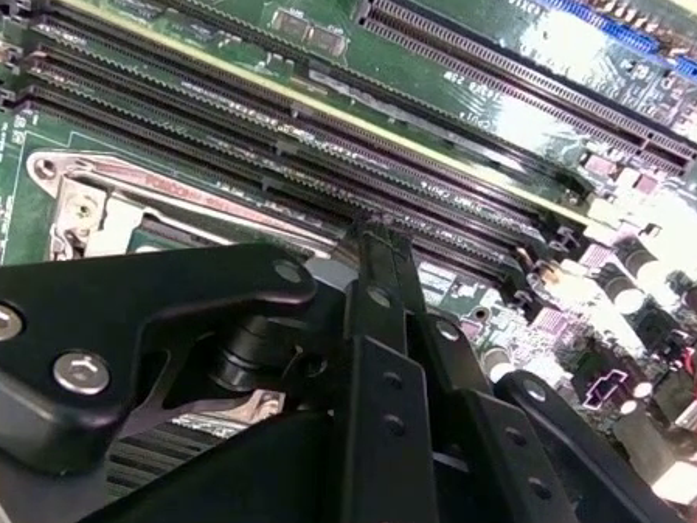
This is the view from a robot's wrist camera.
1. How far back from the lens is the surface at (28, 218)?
16.2 cm, roughly.
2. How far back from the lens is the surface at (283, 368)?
11.0 cm, roughly.
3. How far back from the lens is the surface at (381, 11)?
13.4 cm, roughly.
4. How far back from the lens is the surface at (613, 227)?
14.1 cm, roughly.
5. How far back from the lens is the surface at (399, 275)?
13.7 cm, roughly.
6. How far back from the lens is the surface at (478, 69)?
14.1 cm, roughly.
